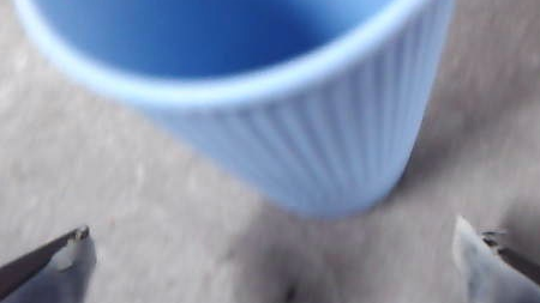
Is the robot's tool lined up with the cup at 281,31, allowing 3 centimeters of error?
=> no
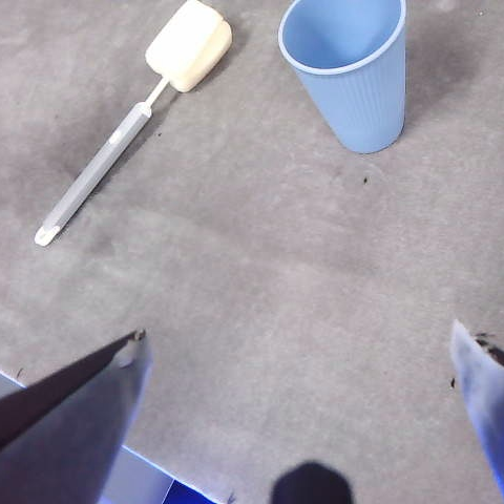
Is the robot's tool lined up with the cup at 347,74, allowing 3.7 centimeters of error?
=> no
